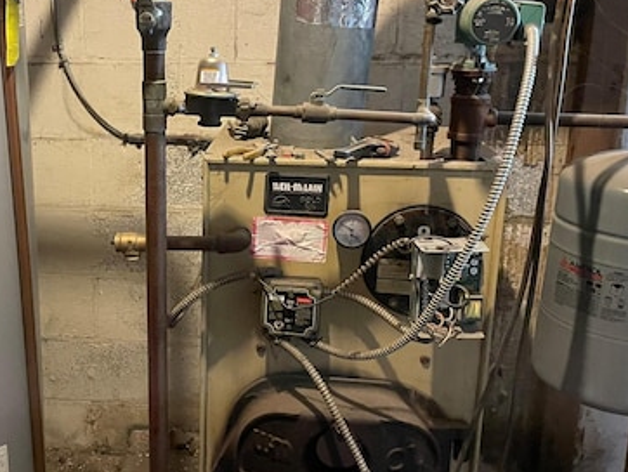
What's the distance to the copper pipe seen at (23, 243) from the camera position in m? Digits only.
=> 2.49
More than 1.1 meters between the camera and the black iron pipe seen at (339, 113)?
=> yes
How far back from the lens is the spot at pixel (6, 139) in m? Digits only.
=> 2.42
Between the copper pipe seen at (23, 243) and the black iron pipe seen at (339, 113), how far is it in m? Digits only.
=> 0.79
